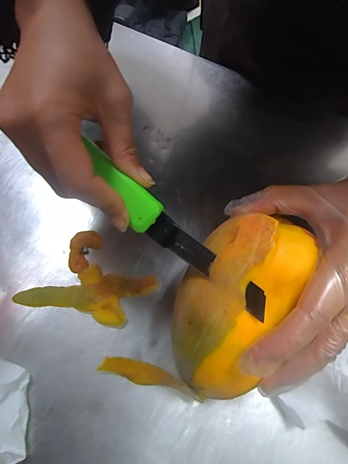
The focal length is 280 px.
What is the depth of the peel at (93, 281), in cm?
28.3
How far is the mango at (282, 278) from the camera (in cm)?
21.7
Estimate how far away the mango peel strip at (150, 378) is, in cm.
23.9
